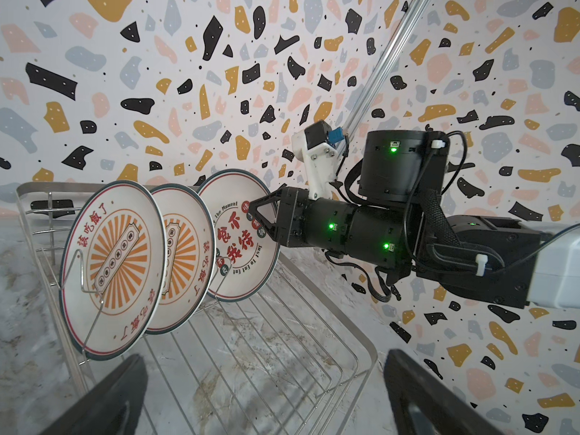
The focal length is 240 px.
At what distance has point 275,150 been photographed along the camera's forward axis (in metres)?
0.660

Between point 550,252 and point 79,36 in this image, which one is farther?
point 79,36

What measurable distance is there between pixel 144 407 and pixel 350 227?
0.292 m

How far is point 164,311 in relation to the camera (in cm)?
28.1

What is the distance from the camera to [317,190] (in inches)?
12.45

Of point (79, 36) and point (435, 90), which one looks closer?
point (79, 36)

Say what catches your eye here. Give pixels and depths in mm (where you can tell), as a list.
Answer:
- rack [354, 361]
- plate [237, 245]: 392 mm

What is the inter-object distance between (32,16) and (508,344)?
97.9 centimetres

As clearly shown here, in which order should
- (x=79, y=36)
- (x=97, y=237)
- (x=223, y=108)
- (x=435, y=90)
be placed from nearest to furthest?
(x=97, y=237) → (x=79, y=36) → (x=223, y=108) → (x=435, y=90)

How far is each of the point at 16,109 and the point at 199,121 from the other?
0.264m

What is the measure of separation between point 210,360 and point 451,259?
30.9 cm

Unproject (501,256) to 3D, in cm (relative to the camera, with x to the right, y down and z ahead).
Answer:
(16.5, 2.9, 20.9)

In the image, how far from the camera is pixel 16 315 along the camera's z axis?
0.799 ft

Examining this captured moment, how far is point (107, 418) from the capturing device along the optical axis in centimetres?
6.2

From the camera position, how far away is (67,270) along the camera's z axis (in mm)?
269

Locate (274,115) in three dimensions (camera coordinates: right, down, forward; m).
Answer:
(-0.042, -0.226, 0.592)

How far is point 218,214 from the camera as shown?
0.402 m

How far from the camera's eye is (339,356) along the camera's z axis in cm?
45.9
